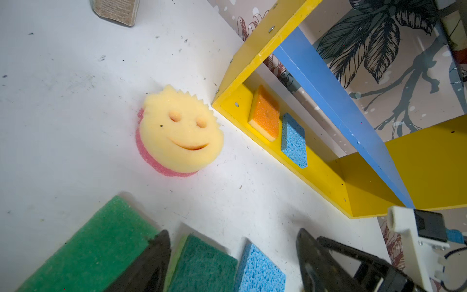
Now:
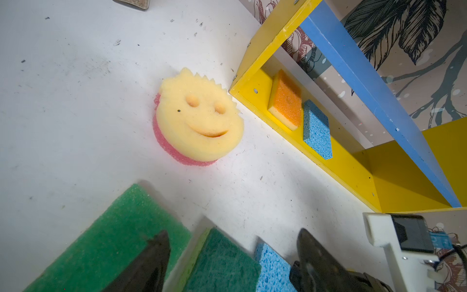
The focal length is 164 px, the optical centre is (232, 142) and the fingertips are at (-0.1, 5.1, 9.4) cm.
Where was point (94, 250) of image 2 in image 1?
[74, 262]
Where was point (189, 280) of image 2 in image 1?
[170, 288]
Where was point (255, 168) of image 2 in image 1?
[235, 178]
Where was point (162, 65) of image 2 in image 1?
[147, 80]
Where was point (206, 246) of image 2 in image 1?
[184, 253]
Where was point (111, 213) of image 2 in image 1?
[92, 225]
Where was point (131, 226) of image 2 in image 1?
[112, 237]
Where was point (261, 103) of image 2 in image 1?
[242, 116]
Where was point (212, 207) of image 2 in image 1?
[192, 216]
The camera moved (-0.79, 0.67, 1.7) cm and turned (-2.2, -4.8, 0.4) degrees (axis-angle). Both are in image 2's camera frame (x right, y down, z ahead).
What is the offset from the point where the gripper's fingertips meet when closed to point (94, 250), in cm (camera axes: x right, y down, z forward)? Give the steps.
Match in image 1: (74, 262)
Lens distortion: small
With the camera's turn undone = (74, 262) rotated by (2.2, 4.8, -0.4) degrees = (103, 246)
Parallax in x = 103 - 94 = 9 px, too small to triangulate
Depth: about 11.0 cm
Right of the camera: about -9.2 cm
Down from the camera: about 6.8 cm
From the fingertips = (right, down, depth) - fingertips = (-9.2, 6.8, 11.0) - (-0.1, 5.1, 9.4) = (-9.1, 1.7, 1.6) cm
Between the fingers? no
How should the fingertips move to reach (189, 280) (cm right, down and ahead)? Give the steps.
Match in image 1: (170, 288)
Lens distortion: small
With the camera's turn undone = (170, 288) rotated by (2.2, 4.8, -0.4) degrees = (188, 274)
Parallax in y = 274 - 280 = -6 px, too small to triangulate
Depth: about 13.5 cm
Right of the camera: about -3.5 cm
Down from the camera: about 10.7 cm
From the fingertips = (right, down, depth) - fingertips = (-3.5, 10.7, 13.5) - (-0.1, 5.1, 9.4) = (-3.4, 5.6, 4.1) cm
Between the fingers? no
